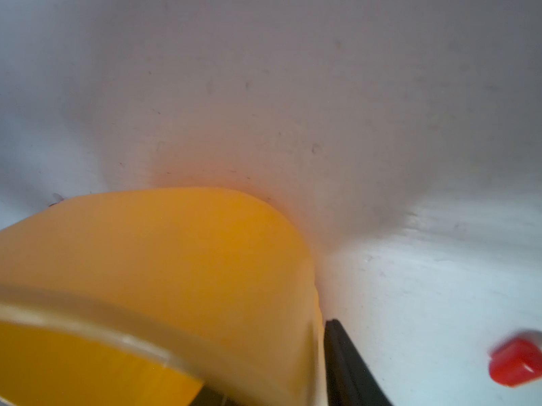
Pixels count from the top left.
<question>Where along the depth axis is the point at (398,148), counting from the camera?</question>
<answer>7.3 cm, roughly.</answer>
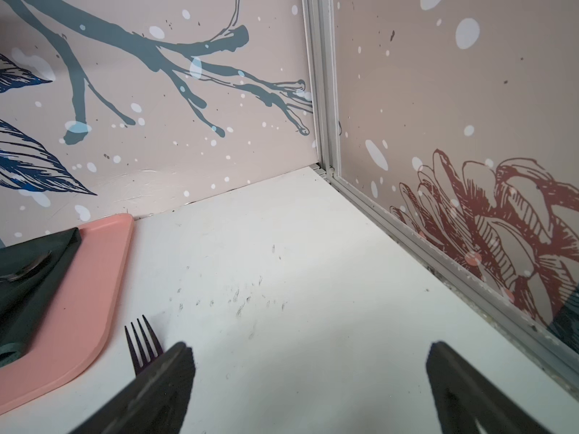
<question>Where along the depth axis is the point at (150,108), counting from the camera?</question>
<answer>40.5 cm, roughly.</answer>
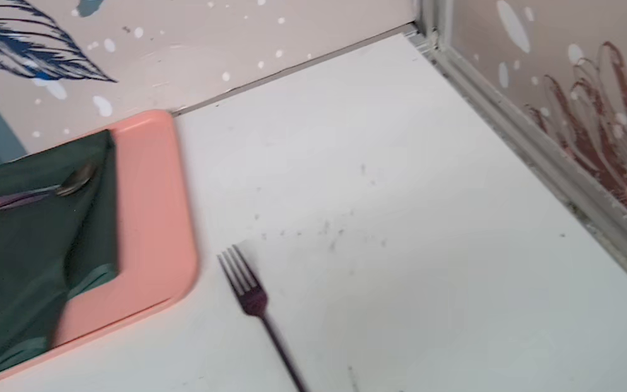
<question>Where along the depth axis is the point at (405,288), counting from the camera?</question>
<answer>35.4 cm, roughly.</answer>
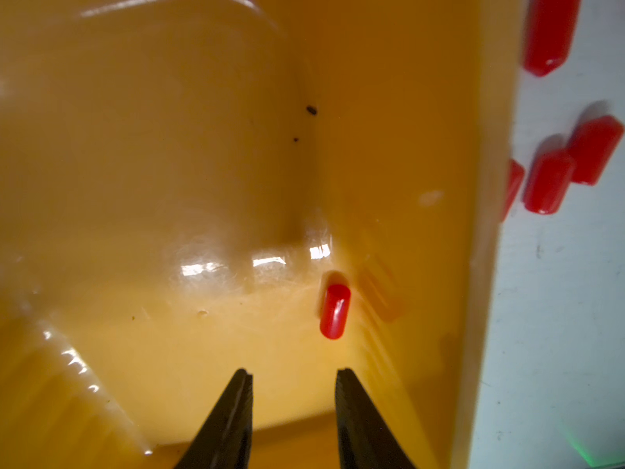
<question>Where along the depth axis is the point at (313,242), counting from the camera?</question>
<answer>11.3 cm, roughly.</answer>
